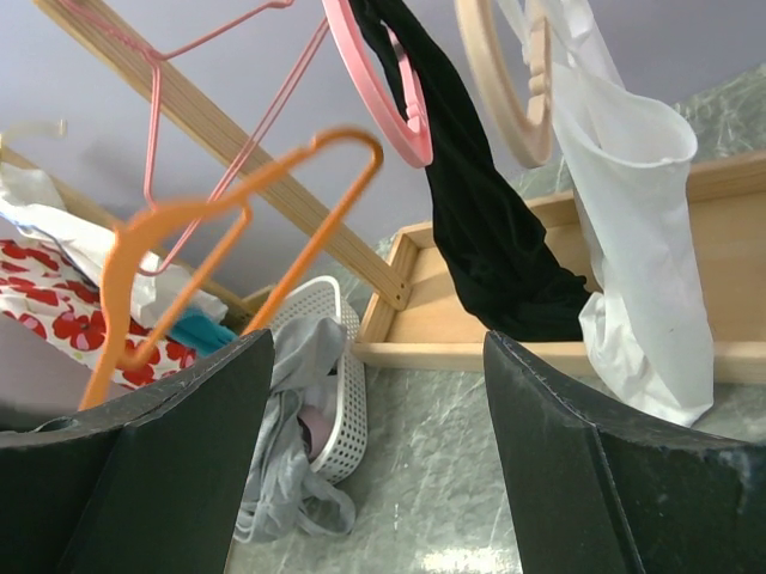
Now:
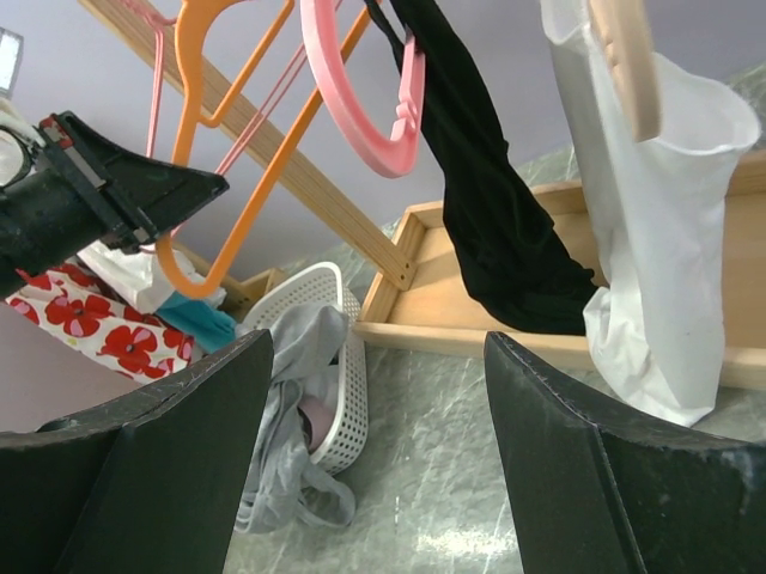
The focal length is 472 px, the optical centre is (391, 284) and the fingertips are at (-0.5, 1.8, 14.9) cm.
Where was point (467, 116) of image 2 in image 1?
[460, 131]
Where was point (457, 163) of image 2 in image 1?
[451, 177]
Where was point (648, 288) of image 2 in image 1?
[624, 287]
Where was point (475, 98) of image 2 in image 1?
[464, 114]
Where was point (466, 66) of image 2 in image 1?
[454, 83]
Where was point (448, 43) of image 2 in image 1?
[437, 62]
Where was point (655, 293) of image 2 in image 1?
[632, 292]
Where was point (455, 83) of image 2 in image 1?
[446, 99]
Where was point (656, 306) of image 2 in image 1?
[636, 305]
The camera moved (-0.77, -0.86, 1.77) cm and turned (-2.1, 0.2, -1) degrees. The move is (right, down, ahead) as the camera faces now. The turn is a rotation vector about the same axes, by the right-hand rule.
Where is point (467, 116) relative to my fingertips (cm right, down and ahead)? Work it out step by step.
Match in image 1: (460, 131)
Lens distortion: small
Corrected for the turn = (460, 131) rotated by (2.1, -0.2, 1) degrees = (462, 113)
Shift in x = 462 − 467 = -5 px, too small to triangulate
Depth ≈ 35.0 cm
Right of the camera = (x − centre x) × depth / focal length = (467 − 391) × 35.0 / 472 = 5.6 cm
Down from the camera = (y − centre y) × depth / focal length = (116 − 284) × 35.0 / 472 = -12.5 cm
From the fingertips = (right, down, depth) − fingertips = (5.6, -12.5, 35.0) − (-0.5, 1.8, 14.9) = (6.1, -14.3, 20.1) cm
Between the fingers? no
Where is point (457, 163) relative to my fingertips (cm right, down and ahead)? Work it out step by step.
Match in image 1: (451, 177)
Lens distortion: small, but the parallax is too slight for a reliable depth
Depth ≈ 38.2 cm
Right of the camera = (x − centre x) × depth / focal length = (457 − 391) × 38.2 / 472 = 5.3 cm
Down from the camera = (y − centre y) × depth / focal length = (163 − 284) × 38.2 / 472 = -9.8 cm
From the fingertips = (right, down, depth) − fingertips = (5.3, -9.8, 38.2) − (-0.5, 1.8, 14.9) = (5.8, -11.6, 23.3) cm
Between the fingers? no
